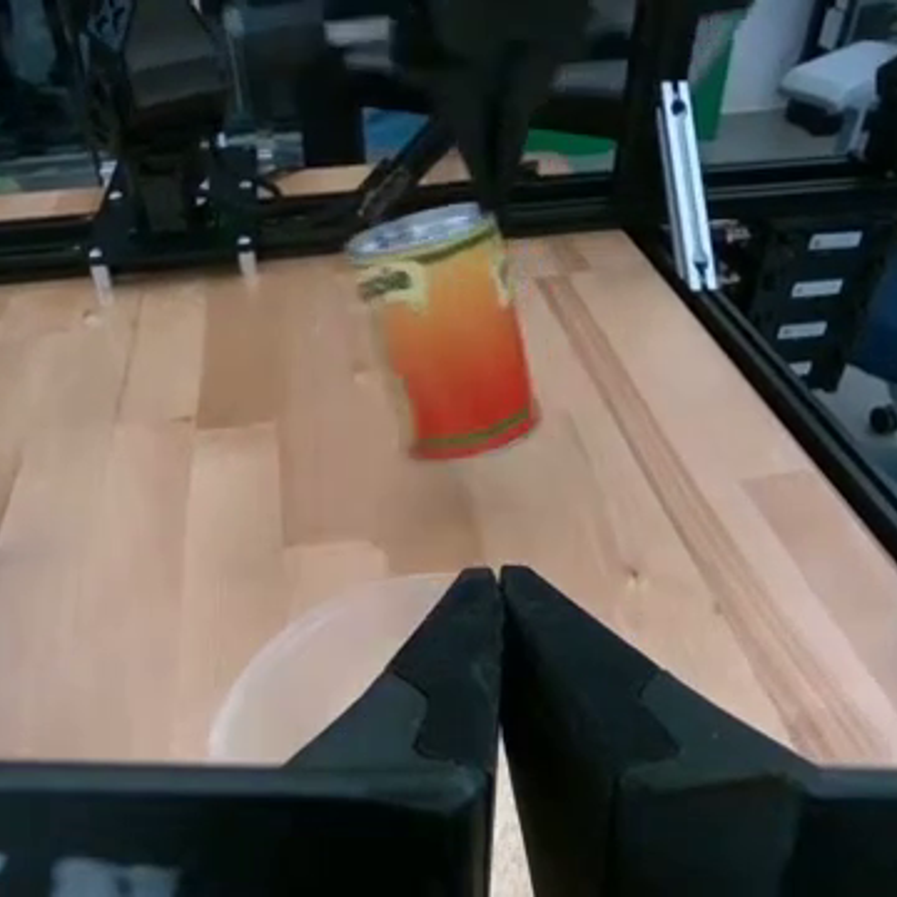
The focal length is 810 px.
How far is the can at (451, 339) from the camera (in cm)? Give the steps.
True size ≈ 9.7 cm
Edge pixels: (415, 216), (484, 450)
Apparent size = √((484 − 415)² + (450 − 216)²) = 244 px
Depth = focal length × true size ÷ apparent size = 810 × 9.7 ÷ 244 = 32.2 cm
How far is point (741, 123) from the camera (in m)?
2.942
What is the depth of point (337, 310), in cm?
55.5
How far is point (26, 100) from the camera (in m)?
3.118
